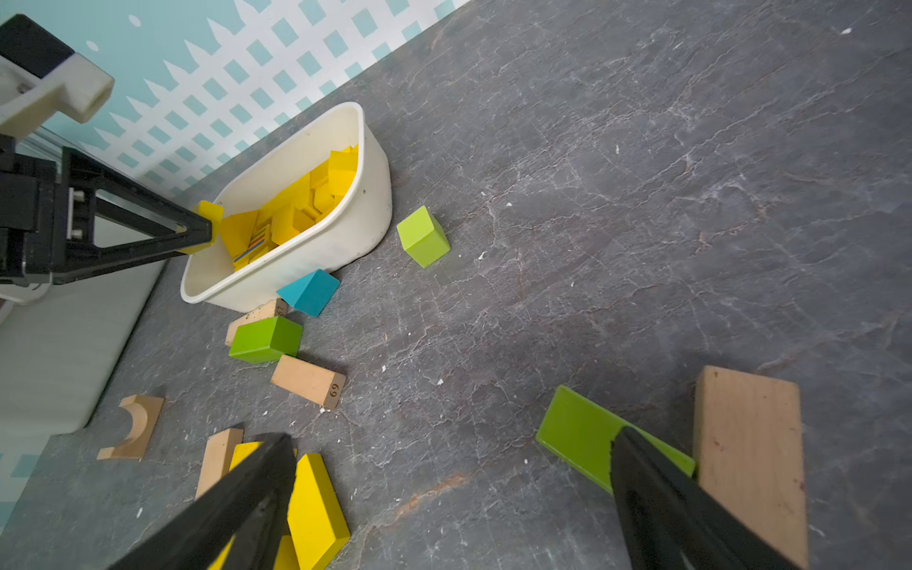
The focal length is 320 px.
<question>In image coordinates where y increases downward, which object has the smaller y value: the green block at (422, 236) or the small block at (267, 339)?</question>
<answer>the green block</answer>
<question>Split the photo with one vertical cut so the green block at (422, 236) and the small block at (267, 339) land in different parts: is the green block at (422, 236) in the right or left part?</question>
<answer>right</answer>
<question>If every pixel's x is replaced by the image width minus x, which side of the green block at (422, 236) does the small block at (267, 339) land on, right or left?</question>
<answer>right</answer>
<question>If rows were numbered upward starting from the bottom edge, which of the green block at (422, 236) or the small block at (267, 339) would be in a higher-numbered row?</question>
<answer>the green block</answer>
